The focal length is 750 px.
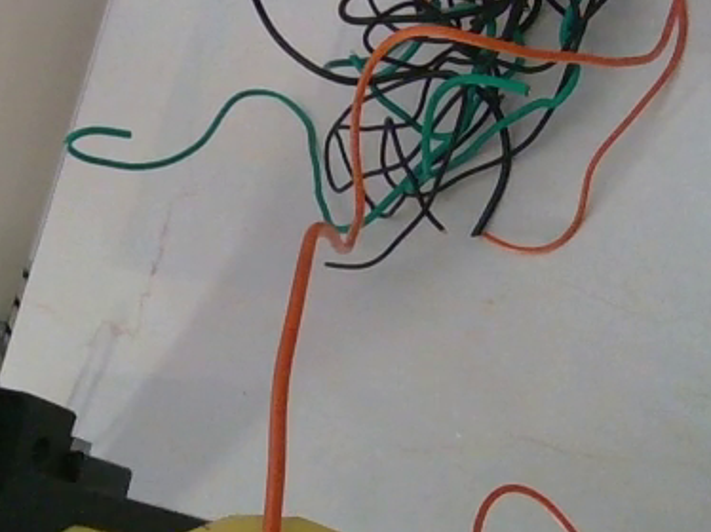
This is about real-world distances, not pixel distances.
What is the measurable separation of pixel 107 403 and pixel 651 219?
0.34 meters

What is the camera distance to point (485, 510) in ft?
0.78

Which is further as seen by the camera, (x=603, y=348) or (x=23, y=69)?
(x=23, y=69)

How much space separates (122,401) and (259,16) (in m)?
0.23

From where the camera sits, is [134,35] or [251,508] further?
[134,35]

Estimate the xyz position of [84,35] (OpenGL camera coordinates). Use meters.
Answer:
(-0.239, 0.205, -0.641)

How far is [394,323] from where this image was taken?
11.07 inches

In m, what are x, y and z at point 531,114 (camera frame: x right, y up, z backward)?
(0.056, 0.049, -0.252)

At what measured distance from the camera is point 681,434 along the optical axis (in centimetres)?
20.1

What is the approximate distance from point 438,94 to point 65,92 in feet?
1.63

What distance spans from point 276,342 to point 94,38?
0.44m

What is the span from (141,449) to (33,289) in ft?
0.77

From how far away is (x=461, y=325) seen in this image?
0.846ft

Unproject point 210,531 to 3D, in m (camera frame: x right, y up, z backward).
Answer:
(-0.016, -0.030, -0.083)

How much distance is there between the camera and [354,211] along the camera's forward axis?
307mm

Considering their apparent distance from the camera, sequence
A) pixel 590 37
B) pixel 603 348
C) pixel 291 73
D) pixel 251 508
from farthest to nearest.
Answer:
pixel 291 73 > pixel 251 508 > pixel 590 37 > pixel 603 348

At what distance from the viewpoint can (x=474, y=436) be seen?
0.25 metres

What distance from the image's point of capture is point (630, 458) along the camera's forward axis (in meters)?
0.21

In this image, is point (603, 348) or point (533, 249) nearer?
point (603, 348)

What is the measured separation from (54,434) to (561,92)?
0.580 ft

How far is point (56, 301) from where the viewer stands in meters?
0.54

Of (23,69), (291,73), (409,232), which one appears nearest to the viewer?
(409,232)

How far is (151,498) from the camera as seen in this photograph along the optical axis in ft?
1.28
